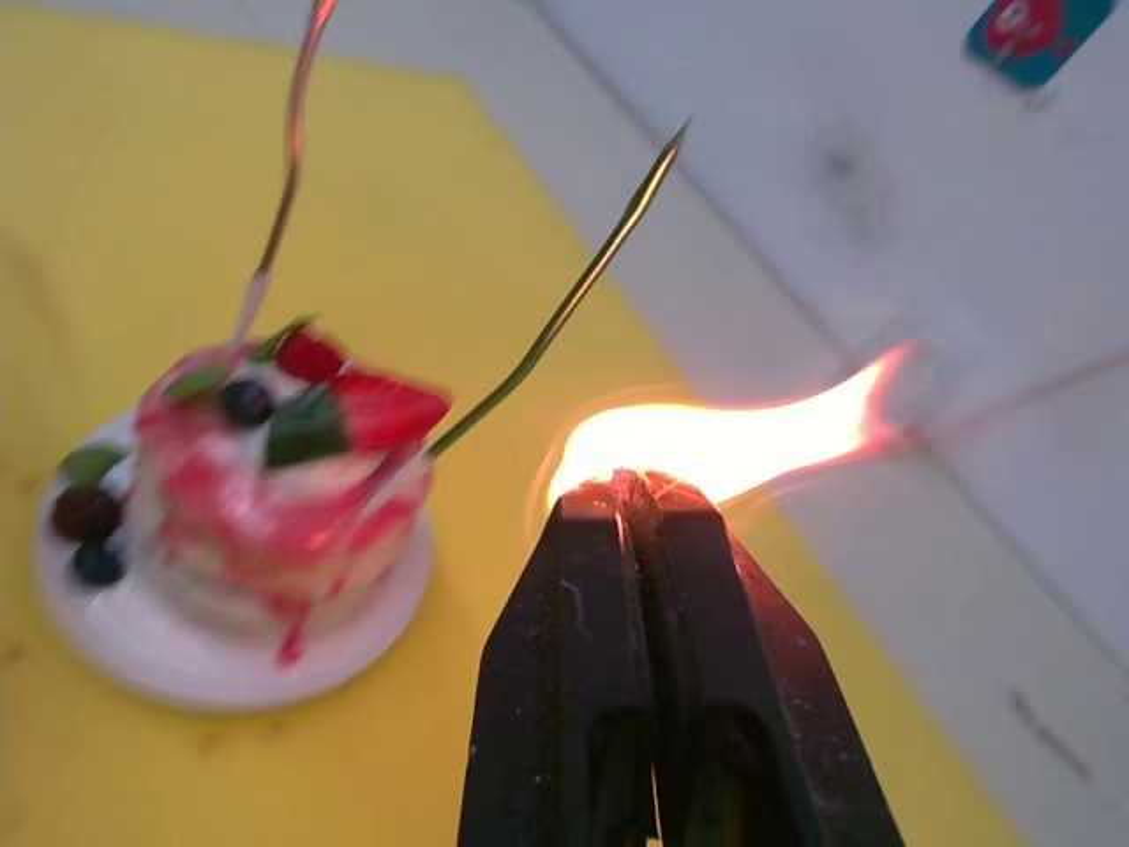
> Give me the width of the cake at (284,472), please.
0.083 m
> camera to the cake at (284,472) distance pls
0.185 m
